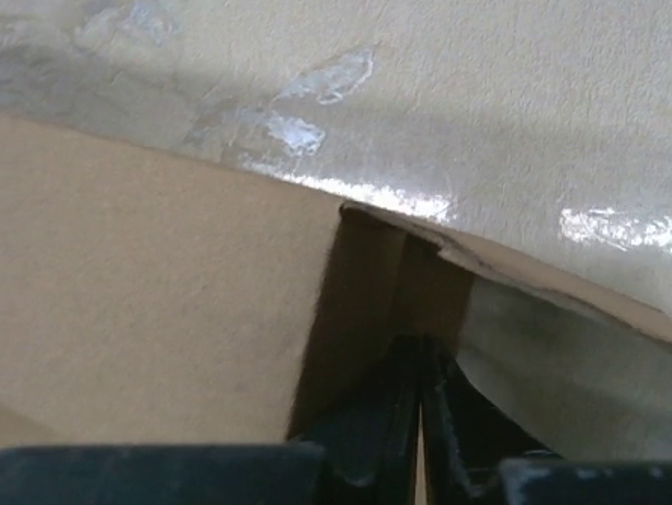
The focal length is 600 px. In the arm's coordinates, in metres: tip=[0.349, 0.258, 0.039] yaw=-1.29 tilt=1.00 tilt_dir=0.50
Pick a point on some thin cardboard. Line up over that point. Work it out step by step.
Thin cardboard: at (127, 294)
Spot straight below the gripper: (417, 348)
Error right in the image: about -0.026 m
Error up in the image: about 0.011 m
Image right, in the arm's axes = (cos(yaw), sin(yaw)) = (cos(-1.29), sin(-1.29)) = (0.277, -0.961)
Image up, in the arm's axes = (-sin(yaw), cos(yaw)) = (0.961, 0.277)
Move = error right * image right + error up * image up = -0.026 * (0.277, -0.961) + 0.011 * (0.961, 0.277) = (0.003, 0.028) m
New position = tip + move = (0.349, 0.258) + (0.003, 0.028) = (0.352, 0.286) m
Length of the move = sqrt(0.003^2 + 0.028^2) = 0.028 m
Lined up before moving (within 0.02 m)? 0.028 >= 0.02, so no
